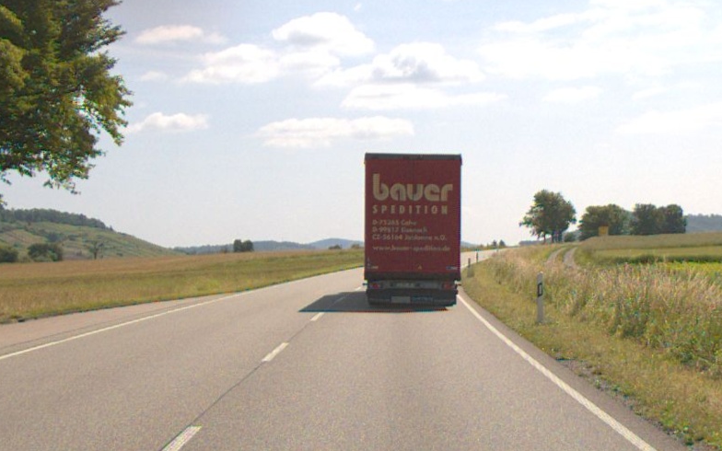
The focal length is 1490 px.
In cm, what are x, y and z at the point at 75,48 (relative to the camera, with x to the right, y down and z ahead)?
(-697, -411, 3661)

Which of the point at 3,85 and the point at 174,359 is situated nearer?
the point at 174,359

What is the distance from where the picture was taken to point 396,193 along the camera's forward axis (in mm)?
38460

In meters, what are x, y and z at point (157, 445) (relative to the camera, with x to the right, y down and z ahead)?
(-1.61, 1.66, 11.79)

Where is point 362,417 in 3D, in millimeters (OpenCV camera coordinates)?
(16, 1710, 13903)

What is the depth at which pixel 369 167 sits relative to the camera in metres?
38.2

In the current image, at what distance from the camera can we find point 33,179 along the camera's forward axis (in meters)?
41.7

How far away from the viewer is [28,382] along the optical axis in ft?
57.9

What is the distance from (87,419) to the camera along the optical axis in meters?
13.7

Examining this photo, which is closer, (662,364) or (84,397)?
(84,397)

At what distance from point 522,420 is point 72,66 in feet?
68.3

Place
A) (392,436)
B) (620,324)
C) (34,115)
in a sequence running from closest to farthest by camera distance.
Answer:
(392,436) < (620,324) < (34,115)

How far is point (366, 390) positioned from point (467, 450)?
199 inches

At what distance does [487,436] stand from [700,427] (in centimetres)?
207

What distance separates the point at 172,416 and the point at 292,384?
3.49 meters

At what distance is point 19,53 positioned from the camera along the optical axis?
30.1 m

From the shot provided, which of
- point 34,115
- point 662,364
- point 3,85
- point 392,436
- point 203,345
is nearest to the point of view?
point 392,436

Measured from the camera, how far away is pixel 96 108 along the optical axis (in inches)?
1589

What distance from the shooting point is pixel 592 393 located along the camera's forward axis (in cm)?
1640

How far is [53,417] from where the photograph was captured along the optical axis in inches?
550

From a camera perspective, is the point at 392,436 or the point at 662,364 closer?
the point at 392,436

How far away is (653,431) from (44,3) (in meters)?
22.2

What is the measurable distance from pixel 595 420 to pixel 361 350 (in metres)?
9.60
